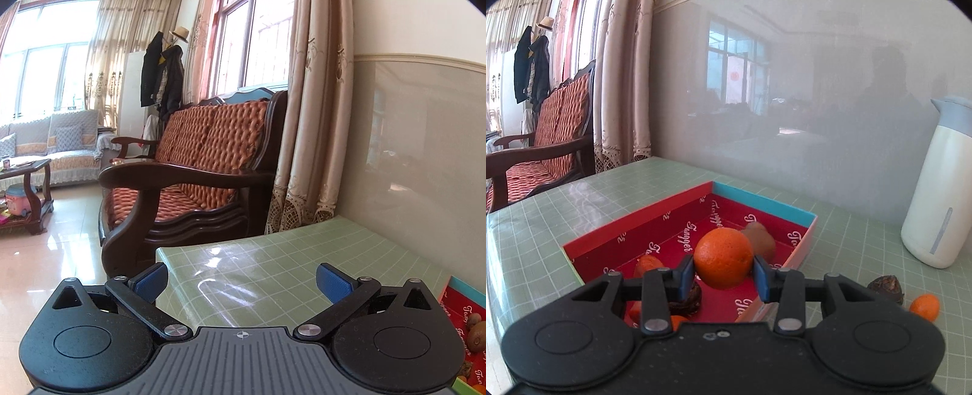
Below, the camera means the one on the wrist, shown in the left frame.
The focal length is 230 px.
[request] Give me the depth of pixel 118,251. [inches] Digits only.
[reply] 22.8
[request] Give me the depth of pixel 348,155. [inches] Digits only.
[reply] 25.2
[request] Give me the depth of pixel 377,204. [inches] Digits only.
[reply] 22.5
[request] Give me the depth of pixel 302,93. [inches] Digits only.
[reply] 22.8
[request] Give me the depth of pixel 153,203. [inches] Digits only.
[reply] 23.4
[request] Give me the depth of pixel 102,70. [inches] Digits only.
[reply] 87.8
